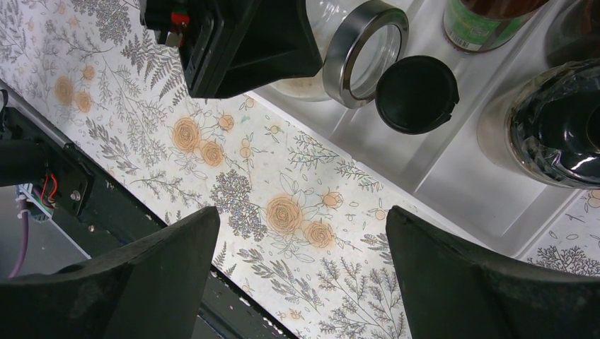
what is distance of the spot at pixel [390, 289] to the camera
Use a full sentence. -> From where the picture was taken, the spot at pixel [390, 289] is about 11.3 inches away.
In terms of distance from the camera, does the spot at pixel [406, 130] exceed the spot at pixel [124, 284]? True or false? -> true
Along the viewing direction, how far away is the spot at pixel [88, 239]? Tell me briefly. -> The spot at pixel [88, 239] sits 17.0 inches from the camera.
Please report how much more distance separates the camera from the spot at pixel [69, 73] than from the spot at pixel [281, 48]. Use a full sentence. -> The additional distance from the camera to the spot at pixel [69, 73], beyond the spot at pixel [281, 48], is 10.0 inches.
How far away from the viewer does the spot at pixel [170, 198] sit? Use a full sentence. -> Judging by eye, the spot at pixel [170, 198] is 14.6 inches from the camera.
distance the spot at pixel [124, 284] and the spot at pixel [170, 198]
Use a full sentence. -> Measured in 3D, the distance from the spot at pixel [124, 284] to the spot at pixel [170, 198] is 12.7 inches.
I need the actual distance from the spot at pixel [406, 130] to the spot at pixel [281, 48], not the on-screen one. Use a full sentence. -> The actual distance between the spot at pixel [406, 130] and the spot at pixel [281, 48] is close to 3.1 inches.
